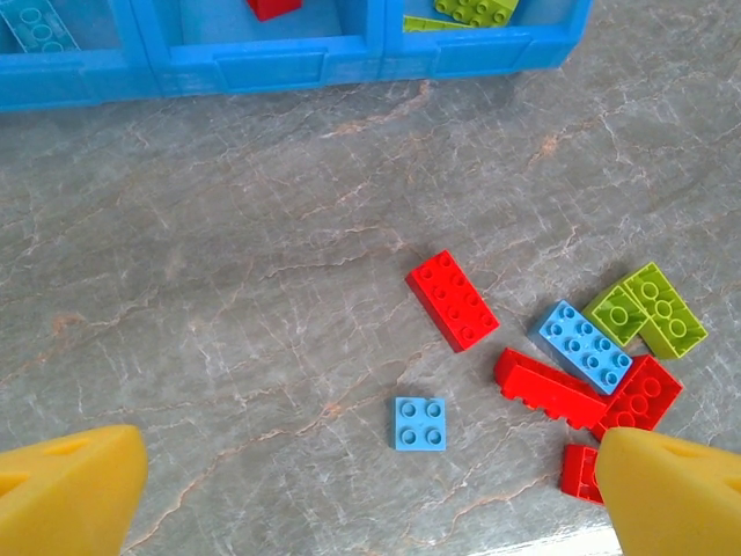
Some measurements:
### Suppose the picture is rotated 270 degrees clockwise. Is the small light blue lego at (39, 31) then in the top or bottom half?
(a) top
(b) bottom
b

### Suppose a robot must pull the small light blue lego at (39, 31), not push it, so it lines up with the image centre. Which side of the small light blue lego at (39, 31) should the gripper hold, right or left?
(a) left
(b) right
b

### In the picture, if the red lego at (438, 283) slid a little to the left, would the sideways gap between the red lego at (438, 283) and the red two-by-four brick at (646, 393) widen?
(a) no
(b) yes
b

### Suppose the small blue brick at (564, 335) and the red lego at (438, 283) swapped spots. In the image, which side of the red lego at (438, 283) would the small blue brick at (564, 335) then be on: left or right?
(a) right
(b) left
b

### Measuring in pixels up from the bottom edge of the photo, is the red two-by-four brick at (646, 393) at a lesser height than the small light blue lego at (39, 31)?
(a) yes
(b) no
a

### If this photo were printed as a transparency, would the red two-by-four brick at (646, 393) appear on the right or left when viewed face-down?
(a) left
(b) right
a

